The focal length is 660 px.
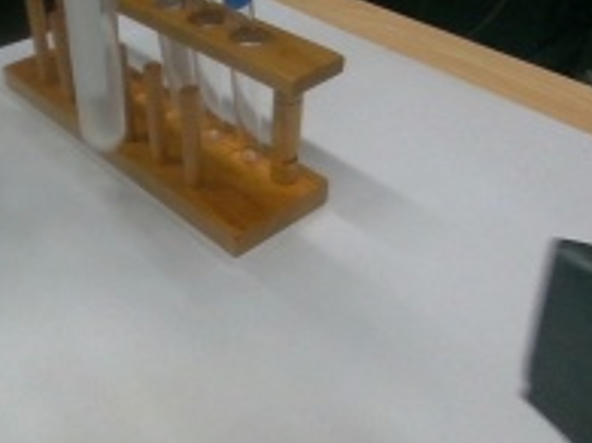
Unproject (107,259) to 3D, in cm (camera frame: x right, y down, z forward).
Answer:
(-9.4, 1.9, 31.7)

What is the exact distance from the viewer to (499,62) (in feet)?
1.792

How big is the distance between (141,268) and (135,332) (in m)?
0.040

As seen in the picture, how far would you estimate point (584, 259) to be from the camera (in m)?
0.087

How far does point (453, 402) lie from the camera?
0.898 feet

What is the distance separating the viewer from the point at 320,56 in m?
0.310

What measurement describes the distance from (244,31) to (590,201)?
0.206m

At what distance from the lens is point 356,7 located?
621 mm

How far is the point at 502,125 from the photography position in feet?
1.437

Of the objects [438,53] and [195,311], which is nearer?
[195,311]

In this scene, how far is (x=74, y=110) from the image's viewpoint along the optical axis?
0.391 metres

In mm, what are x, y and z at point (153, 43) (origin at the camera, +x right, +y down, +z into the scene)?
(-111, -138, 501)

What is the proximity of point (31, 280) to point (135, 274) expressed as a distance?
50 mm

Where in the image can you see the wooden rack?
(201,156)

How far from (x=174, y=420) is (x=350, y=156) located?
204 mm

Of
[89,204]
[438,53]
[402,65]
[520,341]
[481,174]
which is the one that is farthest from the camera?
[438,53]

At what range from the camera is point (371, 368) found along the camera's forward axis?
283 millimetres

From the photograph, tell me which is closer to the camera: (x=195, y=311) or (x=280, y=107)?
(x=195, y=311)
